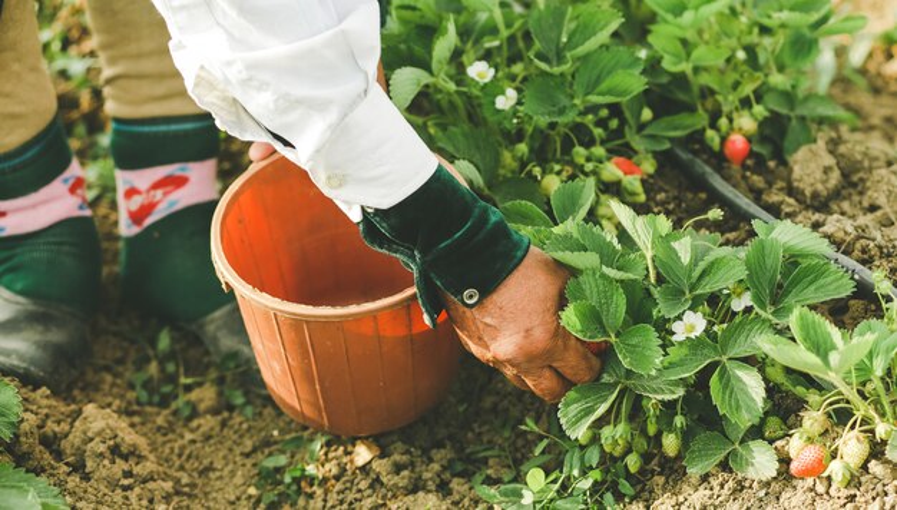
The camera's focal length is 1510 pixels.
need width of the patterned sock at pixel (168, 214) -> 10 cm
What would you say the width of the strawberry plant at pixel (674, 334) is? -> 26 cm
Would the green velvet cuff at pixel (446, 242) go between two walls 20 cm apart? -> Yep
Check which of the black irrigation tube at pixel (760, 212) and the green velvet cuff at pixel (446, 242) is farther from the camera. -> The black irrigation tube
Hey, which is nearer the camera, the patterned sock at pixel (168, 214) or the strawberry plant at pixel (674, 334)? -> The strawberry plant
